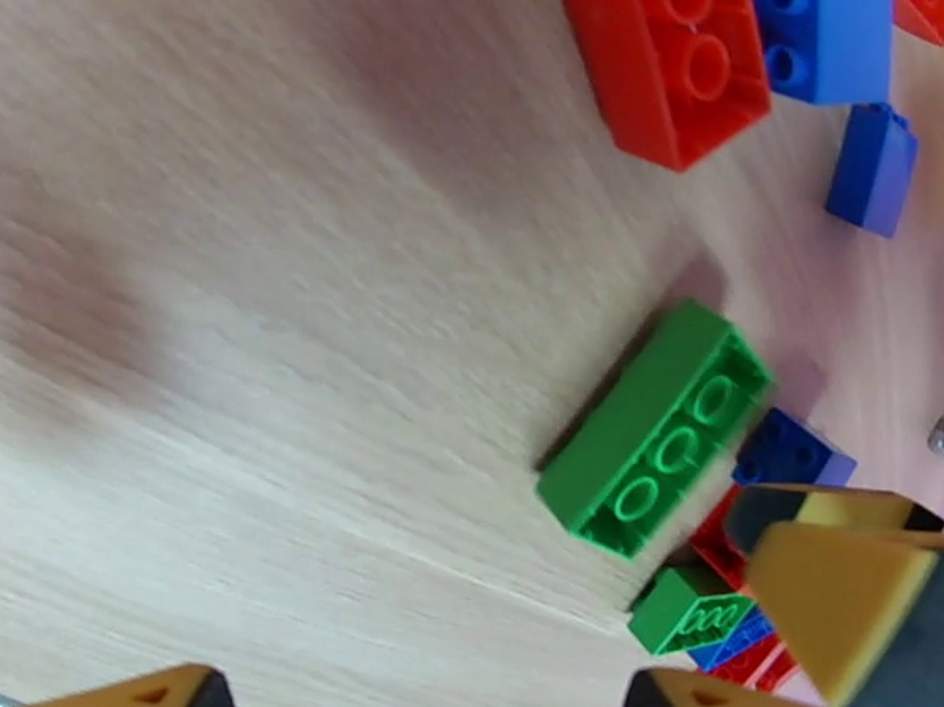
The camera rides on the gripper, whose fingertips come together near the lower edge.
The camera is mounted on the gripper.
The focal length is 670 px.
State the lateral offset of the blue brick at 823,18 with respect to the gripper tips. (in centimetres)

right: 7.9 cm

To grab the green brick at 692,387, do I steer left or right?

right

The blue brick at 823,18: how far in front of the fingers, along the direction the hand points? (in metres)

0.063 m

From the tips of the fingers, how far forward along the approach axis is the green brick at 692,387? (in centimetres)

7.3 cm

